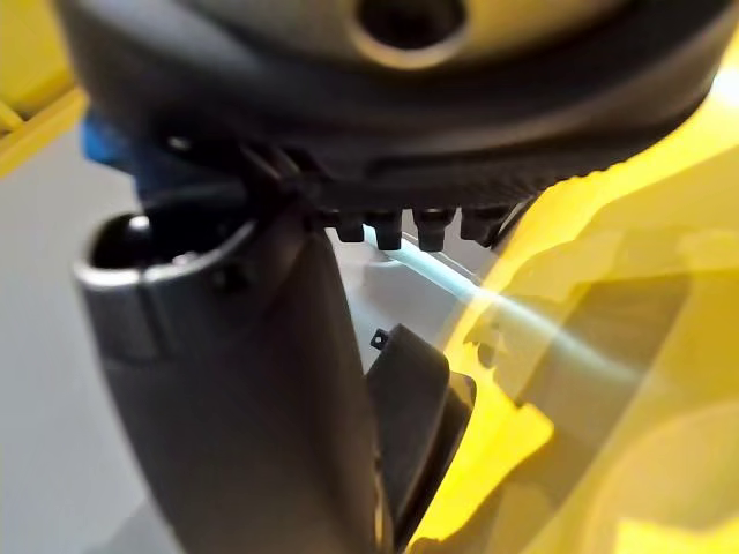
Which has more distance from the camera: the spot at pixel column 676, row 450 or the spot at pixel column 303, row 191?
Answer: the spot at pixel column 676, row 450
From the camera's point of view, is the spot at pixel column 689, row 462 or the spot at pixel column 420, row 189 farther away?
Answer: the spot at pixel column 689, row 462
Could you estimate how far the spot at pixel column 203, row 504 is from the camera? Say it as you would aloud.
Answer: fifty-eight millimetres
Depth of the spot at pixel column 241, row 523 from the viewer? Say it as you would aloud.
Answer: sixty-two millimetres
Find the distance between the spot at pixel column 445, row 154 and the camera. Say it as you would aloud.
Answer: sixty-four millimetres
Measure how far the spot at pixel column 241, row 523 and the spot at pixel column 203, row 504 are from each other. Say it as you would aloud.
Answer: nine millimetres
